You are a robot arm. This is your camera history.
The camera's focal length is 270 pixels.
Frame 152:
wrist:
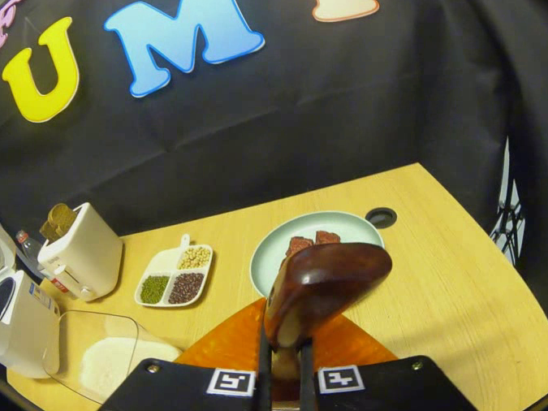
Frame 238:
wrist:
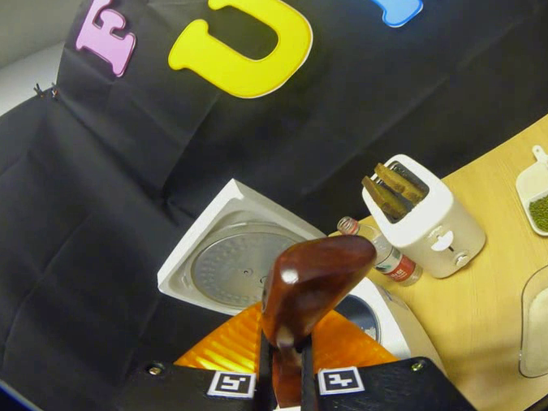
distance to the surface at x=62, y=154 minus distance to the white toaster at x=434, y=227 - 19.2 inches
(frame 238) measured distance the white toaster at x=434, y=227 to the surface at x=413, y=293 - 7.8 inches
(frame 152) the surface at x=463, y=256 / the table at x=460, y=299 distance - 3.1 inches
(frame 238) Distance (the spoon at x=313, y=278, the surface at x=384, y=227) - 13.8 inches
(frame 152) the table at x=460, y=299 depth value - 9.7 inches
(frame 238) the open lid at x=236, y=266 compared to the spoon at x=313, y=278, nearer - the spoon
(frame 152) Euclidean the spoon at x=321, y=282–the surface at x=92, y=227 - 24.8 inches
